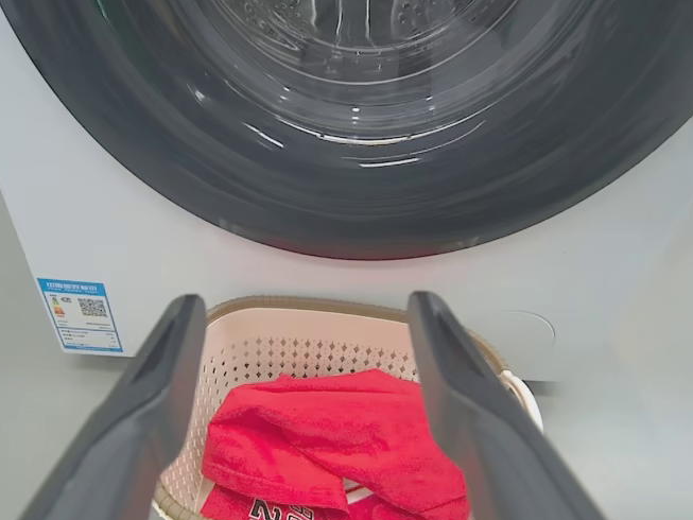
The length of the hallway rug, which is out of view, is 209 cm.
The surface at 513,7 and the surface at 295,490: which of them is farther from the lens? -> surface at 295,490
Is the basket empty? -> No, it is not.
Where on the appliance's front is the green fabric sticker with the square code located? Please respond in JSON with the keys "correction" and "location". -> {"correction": "The sticker is blue and white and is a printed label, not green fabric.", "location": "lower left of the appliance's front"}
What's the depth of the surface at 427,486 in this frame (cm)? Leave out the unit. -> 41.6
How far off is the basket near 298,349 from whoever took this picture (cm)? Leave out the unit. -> 46.1
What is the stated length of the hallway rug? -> The stated length of the hallway rug is 209 cm.
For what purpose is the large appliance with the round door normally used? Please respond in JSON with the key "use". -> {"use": "washing laundry"}
